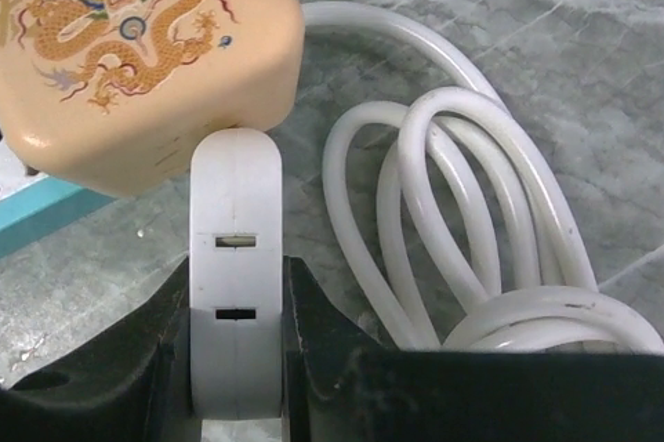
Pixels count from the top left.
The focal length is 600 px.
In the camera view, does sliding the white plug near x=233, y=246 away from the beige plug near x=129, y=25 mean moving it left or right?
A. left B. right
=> B. right
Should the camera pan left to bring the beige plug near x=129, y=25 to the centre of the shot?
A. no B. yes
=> B. yes
